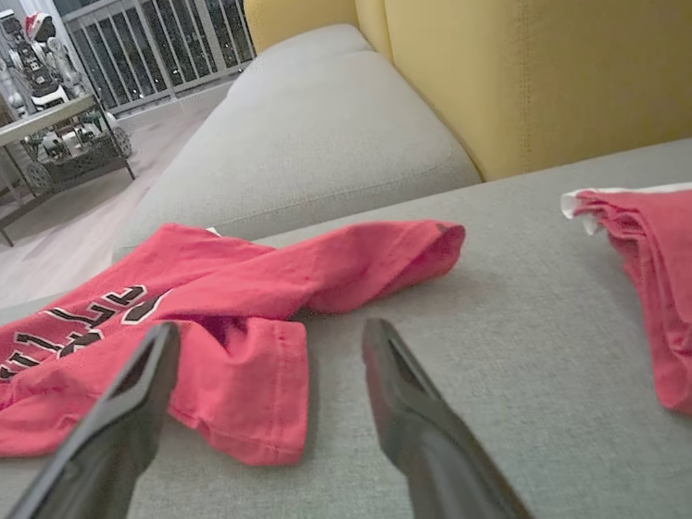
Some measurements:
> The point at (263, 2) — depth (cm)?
260.6cm
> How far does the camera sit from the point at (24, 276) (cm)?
155.8cm
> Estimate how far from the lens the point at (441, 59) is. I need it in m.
0.812m
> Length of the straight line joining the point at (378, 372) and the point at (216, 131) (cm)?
100.4cm
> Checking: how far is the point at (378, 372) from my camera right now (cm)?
9.2cm
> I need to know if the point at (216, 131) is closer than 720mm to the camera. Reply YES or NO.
NO
